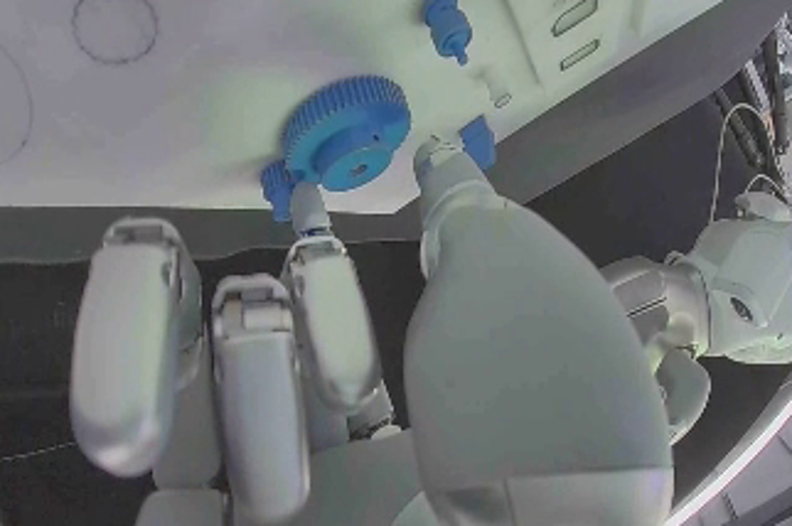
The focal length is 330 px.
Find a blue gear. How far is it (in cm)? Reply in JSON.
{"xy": [343, 136], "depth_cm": 13.6}
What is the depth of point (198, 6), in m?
0.072
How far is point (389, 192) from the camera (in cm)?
27.8
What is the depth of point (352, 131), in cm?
13.7
